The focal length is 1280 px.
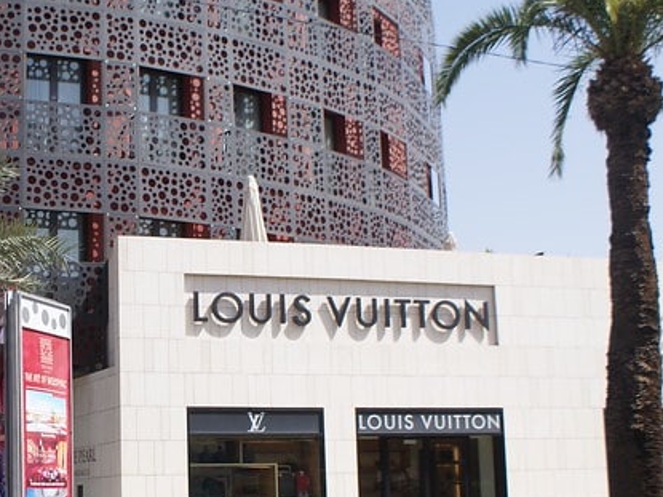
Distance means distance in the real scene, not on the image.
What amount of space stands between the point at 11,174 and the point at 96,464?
20.7 feet

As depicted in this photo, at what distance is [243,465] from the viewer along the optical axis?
1047 inches

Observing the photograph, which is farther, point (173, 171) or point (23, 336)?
point (173, 171)

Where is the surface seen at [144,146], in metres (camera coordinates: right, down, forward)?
(-4.52, -2.48, 30.86)

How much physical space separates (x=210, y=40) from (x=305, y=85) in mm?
3244

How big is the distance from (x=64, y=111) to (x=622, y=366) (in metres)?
16.8

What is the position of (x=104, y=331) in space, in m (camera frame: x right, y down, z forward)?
(-5.01, 1.84, 28.06)

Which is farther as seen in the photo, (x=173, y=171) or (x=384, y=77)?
(x=384, y=77)

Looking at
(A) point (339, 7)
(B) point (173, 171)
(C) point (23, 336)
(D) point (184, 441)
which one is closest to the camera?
(C) point (23, 336)

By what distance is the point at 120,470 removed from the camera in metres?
25.1

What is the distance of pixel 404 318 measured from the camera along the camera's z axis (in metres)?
28.5

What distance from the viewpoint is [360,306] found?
28005mm

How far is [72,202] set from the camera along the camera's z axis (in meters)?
29.7

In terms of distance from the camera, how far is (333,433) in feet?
89.4

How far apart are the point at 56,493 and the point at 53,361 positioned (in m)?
1.72

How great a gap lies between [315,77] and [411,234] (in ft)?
20.0

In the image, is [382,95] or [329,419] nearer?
[329,419]

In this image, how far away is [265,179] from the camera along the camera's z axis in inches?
1297

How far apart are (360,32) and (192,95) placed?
6677mm

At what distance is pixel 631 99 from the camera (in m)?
18.3

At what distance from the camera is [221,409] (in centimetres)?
2636

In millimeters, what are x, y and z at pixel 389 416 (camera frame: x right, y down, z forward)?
(1212, 3611, 27967)

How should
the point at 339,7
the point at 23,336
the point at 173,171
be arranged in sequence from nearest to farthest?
the point at 23,336
the point at 173,171
the point at 339,7
